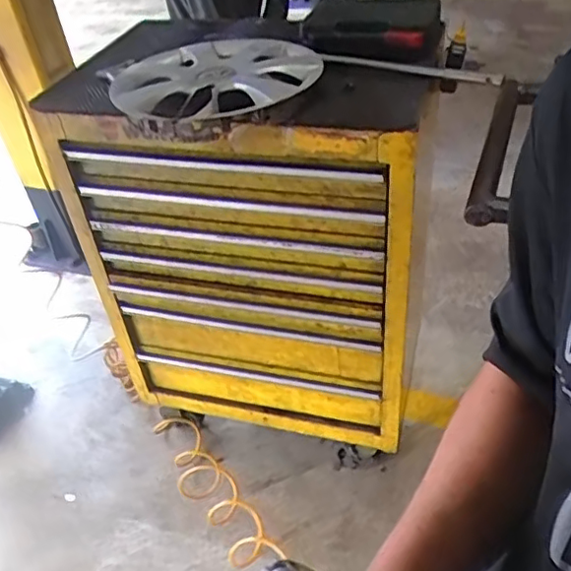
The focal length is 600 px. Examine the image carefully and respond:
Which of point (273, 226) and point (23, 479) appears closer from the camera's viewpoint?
point (273, 226)

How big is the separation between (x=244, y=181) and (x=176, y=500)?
90.8cm

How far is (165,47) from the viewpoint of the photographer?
44.38 inches

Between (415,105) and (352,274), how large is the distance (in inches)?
12.86

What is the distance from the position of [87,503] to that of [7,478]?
248 mm

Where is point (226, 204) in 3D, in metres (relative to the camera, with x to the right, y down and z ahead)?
(-0.104, -0.145, 1.068)

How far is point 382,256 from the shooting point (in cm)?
107.2

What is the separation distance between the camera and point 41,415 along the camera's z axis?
5.789ft

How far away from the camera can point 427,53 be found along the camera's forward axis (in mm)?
1071

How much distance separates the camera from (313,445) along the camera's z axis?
1.57m

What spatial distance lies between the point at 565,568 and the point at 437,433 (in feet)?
4.60

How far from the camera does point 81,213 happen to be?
45.04 inches

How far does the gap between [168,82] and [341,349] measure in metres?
0.63

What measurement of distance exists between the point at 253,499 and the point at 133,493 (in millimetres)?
319

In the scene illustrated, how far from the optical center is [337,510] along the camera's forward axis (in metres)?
1.49

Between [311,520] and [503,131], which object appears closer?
[503,131]

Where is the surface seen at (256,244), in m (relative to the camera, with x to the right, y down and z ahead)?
(-0.055, -0.077, 1.130)

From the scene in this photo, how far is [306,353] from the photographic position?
4.279 feet

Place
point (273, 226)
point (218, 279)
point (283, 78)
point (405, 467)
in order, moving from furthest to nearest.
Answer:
point (405, 467)
point (218, 279)
point (273, 226)
point (283, 78)

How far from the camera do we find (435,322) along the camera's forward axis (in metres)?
1.94

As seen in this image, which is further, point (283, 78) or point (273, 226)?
point (273, 226)

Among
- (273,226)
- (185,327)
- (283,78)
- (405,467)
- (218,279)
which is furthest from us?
(405,467)

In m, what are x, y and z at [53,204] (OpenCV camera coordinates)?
(-0.788, -0.276, 2.036)
